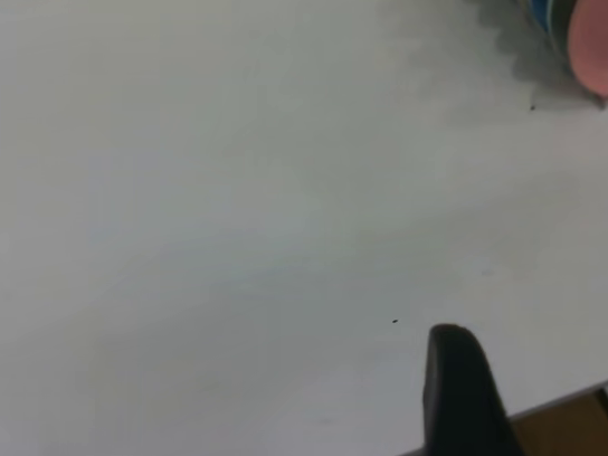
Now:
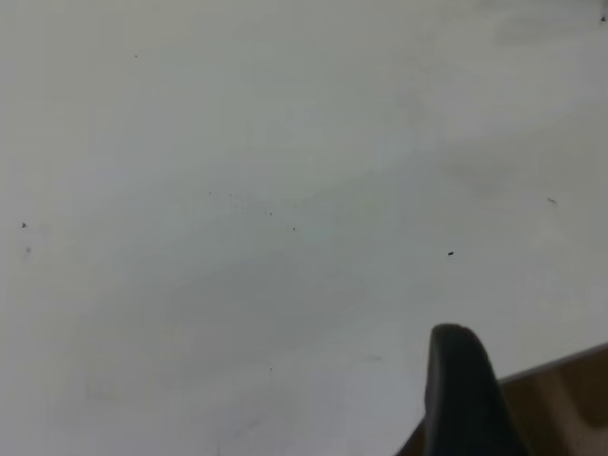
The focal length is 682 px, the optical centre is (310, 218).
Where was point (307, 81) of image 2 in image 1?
[264, 159]
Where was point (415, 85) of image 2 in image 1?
[363, 164]
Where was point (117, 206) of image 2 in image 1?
[79, 275]
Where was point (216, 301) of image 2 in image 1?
[172, 368]
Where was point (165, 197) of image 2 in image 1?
[126, 267]
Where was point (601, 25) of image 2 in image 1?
[531, 113]
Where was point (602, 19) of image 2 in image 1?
[532, 108]
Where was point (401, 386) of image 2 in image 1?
[348, 450]
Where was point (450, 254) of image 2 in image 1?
[395, 322]
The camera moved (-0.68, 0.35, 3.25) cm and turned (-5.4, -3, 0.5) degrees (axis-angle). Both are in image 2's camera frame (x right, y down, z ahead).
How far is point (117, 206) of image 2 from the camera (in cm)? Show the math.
In image 1: (79, 275)
Lens distortion: small
With the camera's turn undone = (79, 275) rotated by (5.4, 3, -0.5) degrees = (119, 212)
Shift in y = 212 - 206 = 6 px, too small to triangulate
Depth by eye ~ 48.7 cm
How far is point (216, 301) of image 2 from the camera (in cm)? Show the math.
In image 1: (172, 368)
Lens distortion: small
With the camera's turn undone = (172, 368) rotated by (5.4, 3, -0.5) degrees = (212, 302)
Shift in x = 212 - 216 = -4 px, too small to triangulate
Depth by eye ~ 45.4 cm
